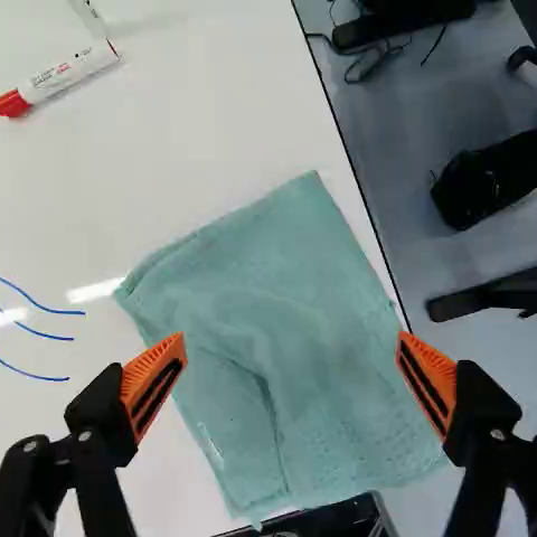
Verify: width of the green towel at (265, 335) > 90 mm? Yes
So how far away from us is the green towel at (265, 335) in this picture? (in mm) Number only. 210
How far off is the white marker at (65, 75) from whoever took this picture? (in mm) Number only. 233
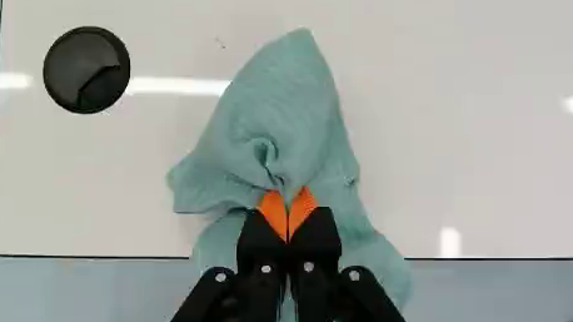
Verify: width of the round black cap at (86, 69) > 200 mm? No
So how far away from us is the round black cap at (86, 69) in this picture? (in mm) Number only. 305
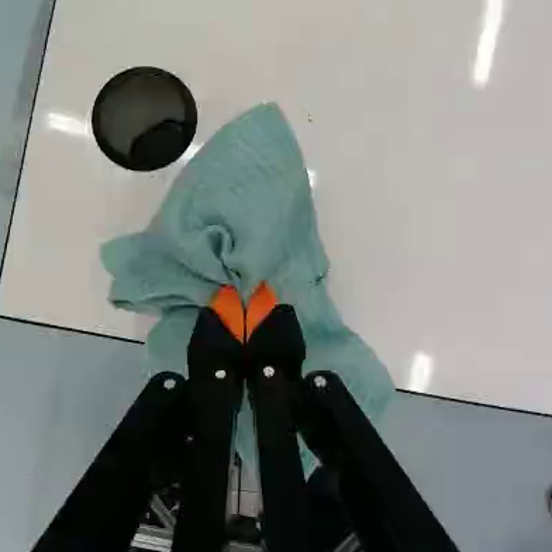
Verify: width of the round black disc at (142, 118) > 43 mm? Yes
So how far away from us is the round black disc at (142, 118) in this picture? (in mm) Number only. 289
